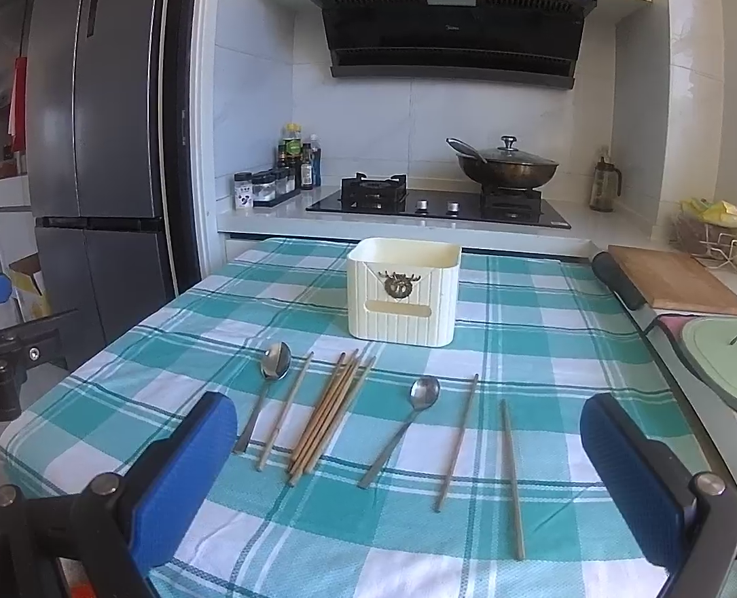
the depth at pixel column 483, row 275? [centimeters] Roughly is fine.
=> 87 cm
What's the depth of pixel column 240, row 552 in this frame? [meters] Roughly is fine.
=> 0.29 m
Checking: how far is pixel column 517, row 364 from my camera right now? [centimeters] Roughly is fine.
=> 56 cm
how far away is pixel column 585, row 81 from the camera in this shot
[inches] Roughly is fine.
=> 49 in
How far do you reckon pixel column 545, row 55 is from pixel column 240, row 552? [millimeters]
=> 1496 mm
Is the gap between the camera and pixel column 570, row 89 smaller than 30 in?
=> No
